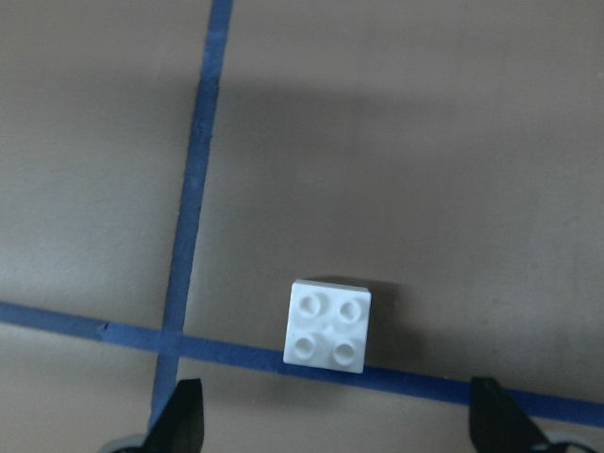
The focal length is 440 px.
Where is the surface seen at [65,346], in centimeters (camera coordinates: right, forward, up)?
(-10.1, 18.2, -5.1)

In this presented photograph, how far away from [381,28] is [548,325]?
0.134m

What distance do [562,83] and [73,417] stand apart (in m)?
0.238

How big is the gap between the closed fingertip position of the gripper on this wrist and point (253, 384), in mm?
37

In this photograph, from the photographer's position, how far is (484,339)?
0.170 meters

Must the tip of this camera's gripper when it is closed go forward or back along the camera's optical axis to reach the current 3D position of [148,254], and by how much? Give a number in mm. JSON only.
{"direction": "forward", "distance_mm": 22}

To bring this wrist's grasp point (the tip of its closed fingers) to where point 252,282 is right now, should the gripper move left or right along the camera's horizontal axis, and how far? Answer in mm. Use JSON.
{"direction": "left", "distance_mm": 34}

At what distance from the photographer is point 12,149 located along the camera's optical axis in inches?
7.35

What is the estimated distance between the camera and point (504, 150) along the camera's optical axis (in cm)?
17.2

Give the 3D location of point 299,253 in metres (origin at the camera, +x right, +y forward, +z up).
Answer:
(-0.003, 0.176, -0.011)

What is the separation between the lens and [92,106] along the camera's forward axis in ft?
0.612

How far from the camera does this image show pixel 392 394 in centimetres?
17.1

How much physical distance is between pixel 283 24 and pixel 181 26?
0.044 metres

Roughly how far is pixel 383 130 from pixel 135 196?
4.19 inches

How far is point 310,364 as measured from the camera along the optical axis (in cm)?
16.5

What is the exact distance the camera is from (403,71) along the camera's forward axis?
176mm

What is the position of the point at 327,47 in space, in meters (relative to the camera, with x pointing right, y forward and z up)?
(0.009, 0.178, 0.073)

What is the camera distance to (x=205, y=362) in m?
0.178

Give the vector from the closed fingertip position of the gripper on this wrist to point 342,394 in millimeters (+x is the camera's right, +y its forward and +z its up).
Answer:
(2, 12, -8)

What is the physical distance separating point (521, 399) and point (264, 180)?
0.434 feet

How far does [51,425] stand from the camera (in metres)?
0.178

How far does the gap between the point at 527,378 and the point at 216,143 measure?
0.507 feet
